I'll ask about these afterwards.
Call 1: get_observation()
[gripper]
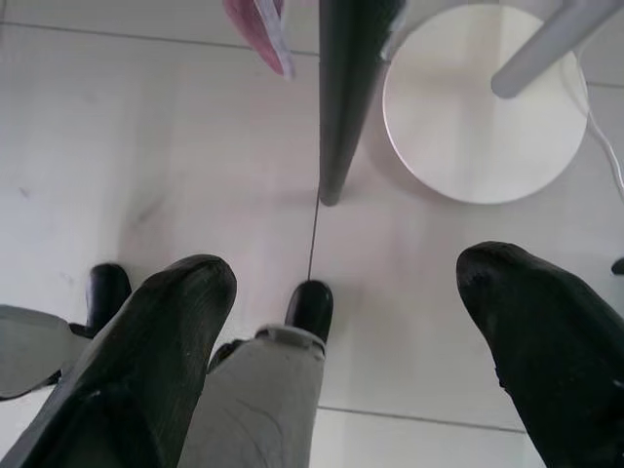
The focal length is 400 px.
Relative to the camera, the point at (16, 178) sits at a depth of 68.2 cm.
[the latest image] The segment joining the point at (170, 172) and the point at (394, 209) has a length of 38.3 cm.
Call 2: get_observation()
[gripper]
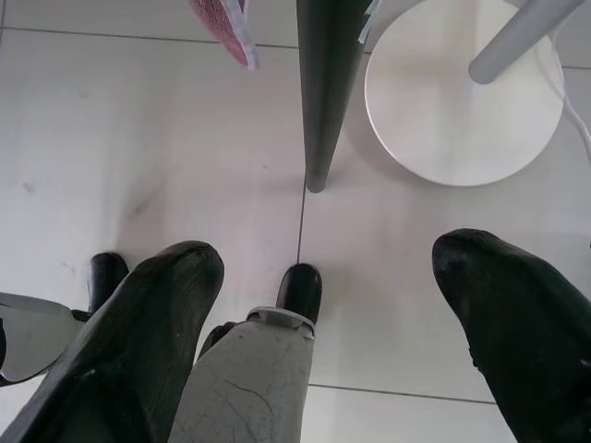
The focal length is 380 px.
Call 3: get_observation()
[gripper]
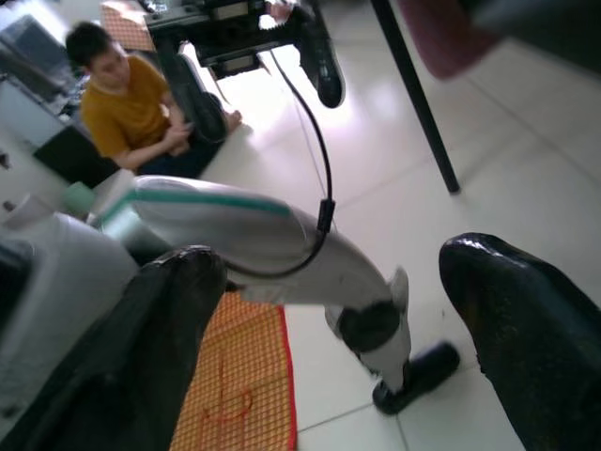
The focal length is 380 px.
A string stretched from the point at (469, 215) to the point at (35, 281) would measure 91.8 cm.
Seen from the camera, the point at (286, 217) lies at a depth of 31.6 cm.
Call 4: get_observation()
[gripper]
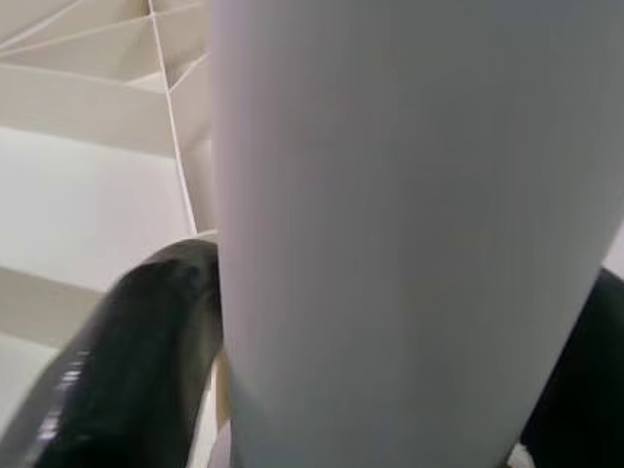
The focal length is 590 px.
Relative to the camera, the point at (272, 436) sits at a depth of 6.8 cm.
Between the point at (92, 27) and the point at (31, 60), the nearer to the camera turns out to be the point at (31, 60).
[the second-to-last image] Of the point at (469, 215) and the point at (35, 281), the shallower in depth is the point at (35, 281).
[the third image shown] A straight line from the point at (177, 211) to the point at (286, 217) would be 9.3 cm long.
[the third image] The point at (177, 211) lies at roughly 25.8 cm from the camera.
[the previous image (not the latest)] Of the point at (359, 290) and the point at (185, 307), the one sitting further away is the point at (359, 290).
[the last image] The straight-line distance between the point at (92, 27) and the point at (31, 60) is 6.1 cm.
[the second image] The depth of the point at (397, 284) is 63.0 cm.
